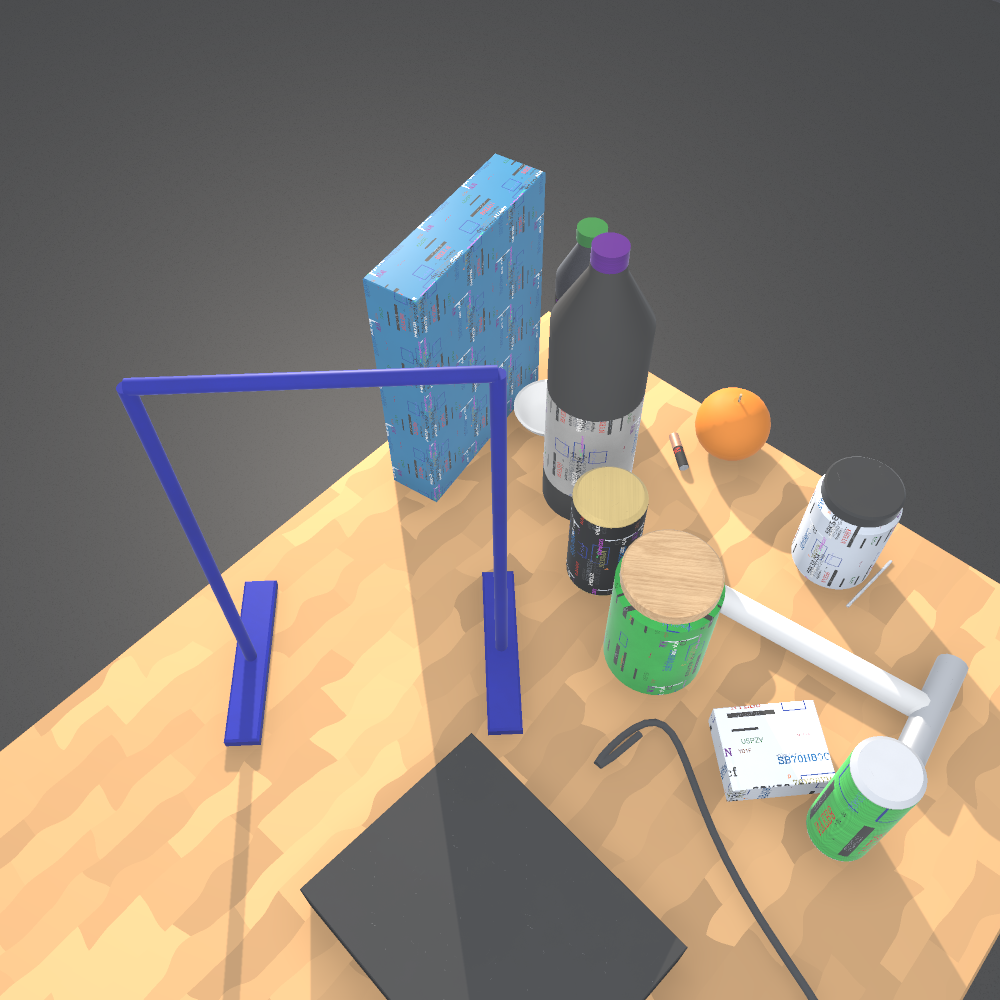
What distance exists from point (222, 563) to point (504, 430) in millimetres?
1443

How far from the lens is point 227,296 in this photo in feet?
7.896

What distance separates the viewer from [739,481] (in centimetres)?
99.9

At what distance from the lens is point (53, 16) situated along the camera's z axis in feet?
10.517

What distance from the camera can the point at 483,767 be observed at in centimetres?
77.3

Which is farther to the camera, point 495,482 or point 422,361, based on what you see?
point 422,361

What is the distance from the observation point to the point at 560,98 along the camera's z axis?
290.4 centimetres

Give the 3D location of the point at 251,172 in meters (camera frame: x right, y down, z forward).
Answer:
(-0.690, -0.910, 2.702)

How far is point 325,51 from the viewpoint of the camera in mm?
3067

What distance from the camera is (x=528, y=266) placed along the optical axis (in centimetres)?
92.4

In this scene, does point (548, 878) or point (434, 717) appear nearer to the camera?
point (548, 878)

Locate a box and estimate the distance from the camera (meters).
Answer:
(459, 318), 0.846 meters

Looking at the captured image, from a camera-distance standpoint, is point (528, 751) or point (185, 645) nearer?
point (528, 751)

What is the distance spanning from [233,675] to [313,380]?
1.251ft

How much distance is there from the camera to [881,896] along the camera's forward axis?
0.760 meters

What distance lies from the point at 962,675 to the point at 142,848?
0.706 m

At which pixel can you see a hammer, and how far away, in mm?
[862,673], 845 mm

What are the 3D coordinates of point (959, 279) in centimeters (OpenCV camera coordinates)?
(114.5, -54.9, 242.4)

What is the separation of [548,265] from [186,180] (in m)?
1.051
